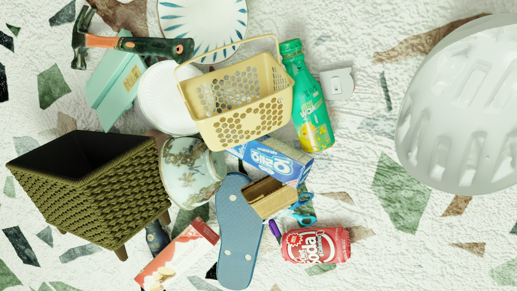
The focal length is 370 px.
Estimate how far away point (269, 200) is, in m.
0.746
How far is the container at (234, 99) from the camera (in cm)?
64.8
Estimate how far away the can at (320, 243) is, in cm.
80.9
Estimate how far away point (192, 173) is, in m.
0.723
